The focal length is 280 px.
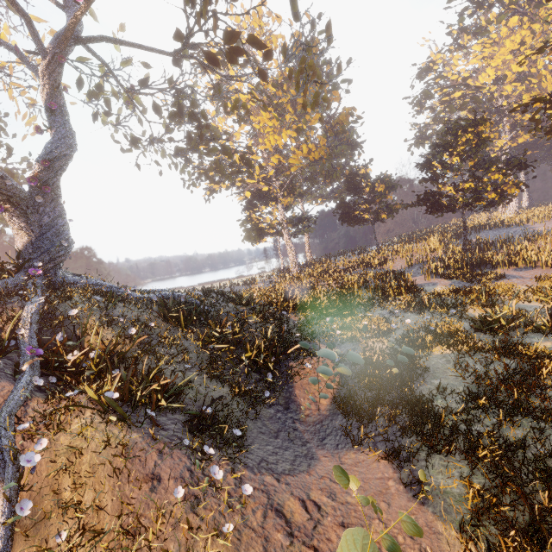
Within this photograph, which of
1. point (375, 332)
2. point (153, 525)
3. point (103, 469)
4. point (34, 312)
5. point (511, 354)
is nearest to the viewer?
point (153, 525)

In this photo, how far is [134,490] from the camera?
4672mm

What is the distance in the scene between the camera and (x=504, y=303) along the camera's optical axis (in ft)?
45.8

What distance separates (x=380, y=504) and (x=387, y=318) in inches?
369

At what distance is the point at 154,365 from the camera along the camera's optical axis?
7.97 metres

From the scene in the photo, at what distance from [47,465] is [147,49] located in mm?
17457

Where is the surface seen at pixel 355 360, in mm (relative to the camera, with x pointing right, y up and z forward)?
(2308, -2433, 7984)

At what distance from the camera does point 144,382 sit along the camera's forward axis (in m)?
6.70

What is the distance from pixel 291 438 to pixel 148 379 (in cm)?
416

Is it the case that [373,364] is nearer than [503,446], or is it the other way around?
[503,446]

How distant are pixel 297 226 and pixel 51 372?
34.9 m

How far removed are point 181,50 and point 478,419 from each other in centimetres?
1944

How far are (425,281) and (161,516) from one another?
2175 centimetres

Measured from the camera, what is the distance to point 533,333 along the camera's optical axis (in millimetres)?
10219

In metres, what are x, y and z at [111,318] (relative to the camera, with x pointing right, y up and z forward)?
(-5.60, -1.45, 9.40)

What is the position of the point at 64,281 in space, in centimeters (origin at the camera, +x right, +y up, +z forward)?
(-855, -23, 1115)

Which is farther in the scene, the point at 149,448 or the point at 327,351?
the point at 327,351

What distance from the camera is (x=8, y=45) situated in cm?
1187

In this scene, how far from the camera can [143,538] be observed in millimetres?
3977

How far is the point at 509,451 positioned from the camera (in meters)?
6.09

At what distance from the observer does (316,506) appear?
5.50m

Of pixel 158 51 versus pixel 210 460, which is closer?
pixel 210 460

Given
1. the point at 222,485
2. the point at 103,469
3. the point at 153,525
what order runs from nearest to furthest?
1. the point at 153,525
2. the point at 103,469
3. the point at 222,485
